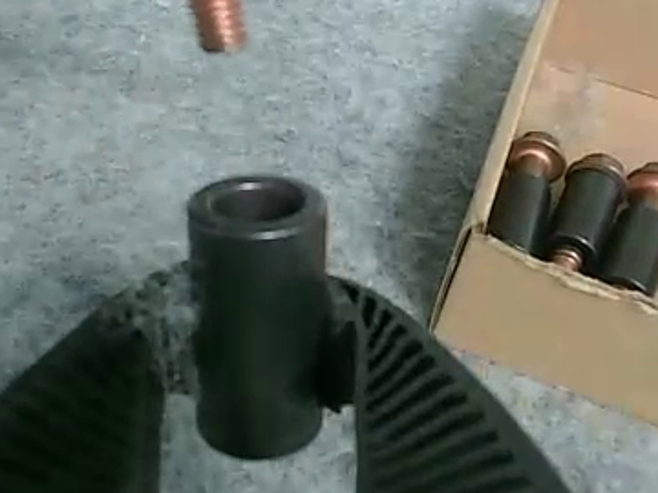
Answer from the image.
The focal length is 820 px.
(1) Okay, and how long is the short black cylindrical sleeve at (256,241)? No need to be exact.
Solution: 4 centimeters
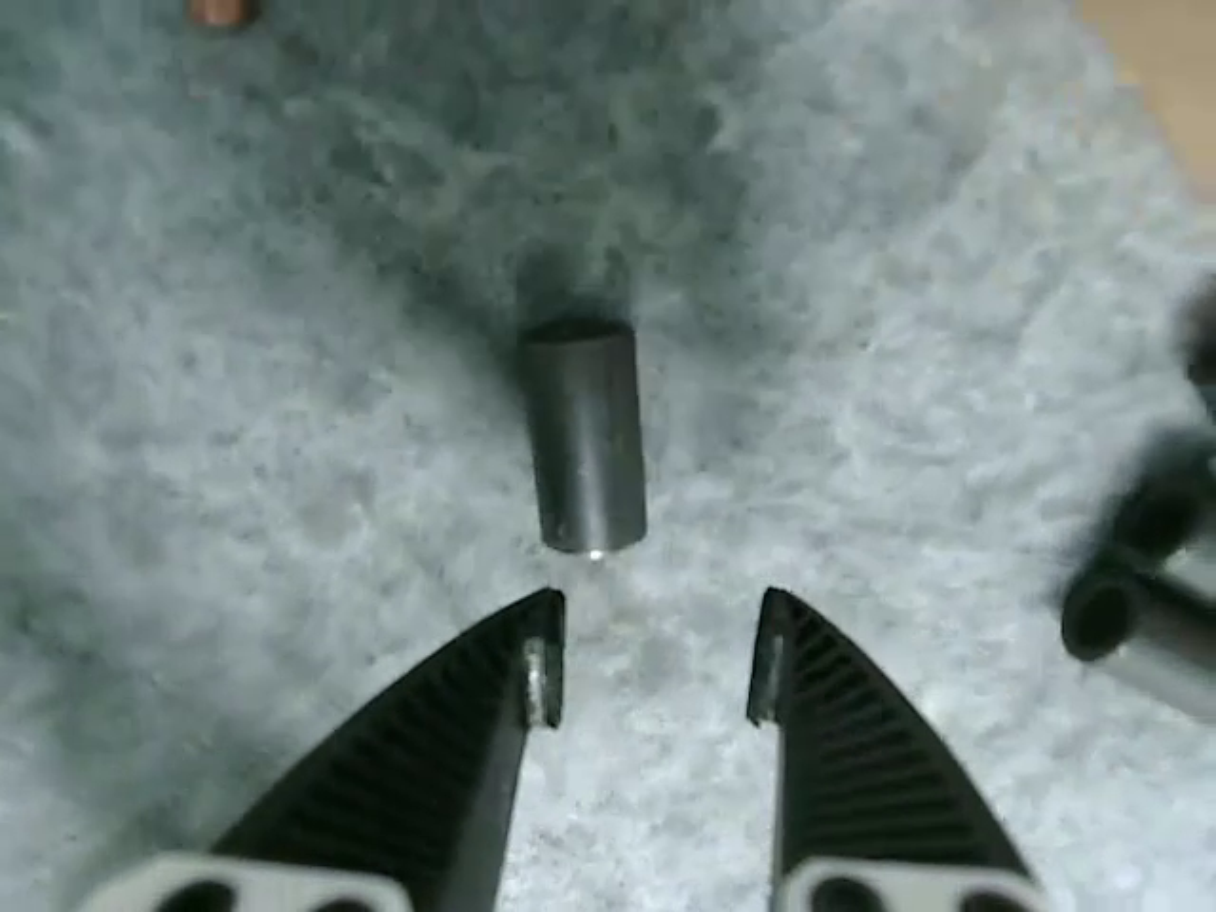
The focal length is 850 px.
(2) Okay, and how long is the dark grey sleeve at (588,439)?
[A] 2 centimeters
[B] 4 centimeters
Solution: B
